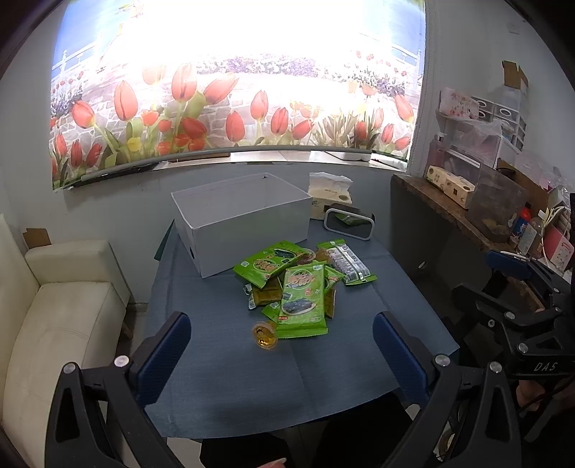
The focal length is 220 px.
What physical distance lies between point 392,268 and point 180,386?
508 millimetres

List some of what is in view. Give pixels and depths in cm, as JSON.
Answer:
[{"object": "small amber jelly cup", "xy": [265, 336], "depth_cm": 32.2}, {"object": "blue-covered counter", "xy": [223, 378], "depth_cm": 27.3}]

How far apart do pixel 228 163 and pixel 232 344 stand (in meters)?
0.576

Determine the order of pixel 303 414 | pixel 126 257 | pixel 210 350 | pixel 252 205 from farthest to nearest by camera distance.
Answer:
pixel 126 257, pixel 252 205, pixel 210 350, pixel 303 414

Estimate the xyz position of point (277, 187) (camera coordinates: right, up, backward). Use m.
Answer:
(-0.019, 0.172, -0.607)

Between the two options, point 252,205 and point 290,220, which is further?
point 252,205

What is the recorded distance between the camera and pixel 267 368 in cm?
29.4

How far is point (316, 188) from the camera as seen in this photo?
0.637 m

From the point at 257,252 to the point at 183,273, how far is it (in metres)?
0.170

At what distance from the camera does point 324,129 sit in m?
0.685

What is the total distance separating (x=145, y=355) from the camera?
0.221 feet

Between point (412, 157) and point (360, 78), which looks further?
point (412, 157)

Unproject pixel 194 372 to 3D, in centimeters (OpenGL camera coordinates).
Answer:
(-13.3, -18.4, -27.3)

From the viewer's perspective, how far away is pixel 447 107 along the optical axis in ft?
1.982

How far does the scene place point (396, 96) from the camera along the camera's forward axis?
0.644 meters

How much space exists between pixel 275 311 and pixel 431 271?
146.1cm

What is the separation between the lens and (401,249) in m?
1.129

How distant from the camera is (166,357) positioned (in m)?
0.078
